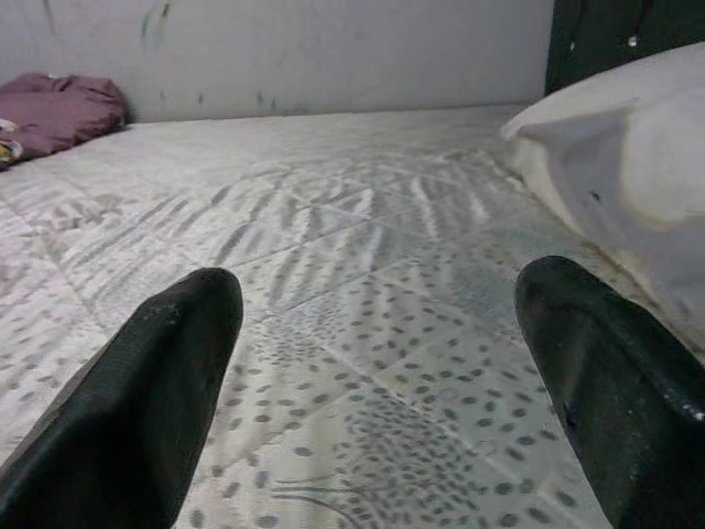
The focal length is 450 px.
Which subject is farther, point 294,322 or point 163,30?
point 163,30

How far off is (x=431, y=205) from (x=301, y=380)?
1.142 feet

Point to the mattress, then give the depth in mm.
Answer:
(365,285), 380 mm

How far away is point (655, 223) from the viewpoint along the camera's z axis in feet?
1.049

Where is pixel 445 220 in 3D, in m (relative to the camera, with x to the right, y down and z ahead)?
(0.103, -0.048, 0.511)

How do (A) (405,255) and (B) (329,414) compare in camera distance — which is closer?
(B) (329,414)

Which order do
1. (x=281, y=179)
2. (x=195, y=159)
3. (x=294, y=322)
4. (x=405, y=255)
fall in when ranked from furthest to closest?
(x=195, y=159), (x=281, y=179), (x=405, y=255), (x=294, y=322)

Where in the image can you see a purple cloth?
(55, 109)

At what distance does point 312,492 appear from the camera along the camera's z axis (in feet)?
0.667

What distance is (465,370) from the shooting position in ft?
0.909

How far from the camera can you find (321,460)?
0.219 m

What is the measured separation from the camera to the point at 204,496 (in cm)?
20.4

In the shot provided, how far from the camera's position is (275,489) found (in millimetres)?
205

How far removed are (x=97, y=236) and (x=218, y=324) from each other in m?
0.509

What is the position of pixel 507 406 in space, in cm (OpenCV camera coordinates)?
(8.5, 8.0, 24.9)

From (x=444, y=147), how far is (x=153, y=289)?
2.030 feet

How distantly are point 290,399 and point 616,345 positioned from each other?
21.5 centimetres

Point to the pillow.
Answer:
[629,165]

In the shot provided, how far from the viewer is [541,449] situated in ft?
0.728

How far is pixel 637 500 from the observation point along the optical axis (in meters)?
0.064
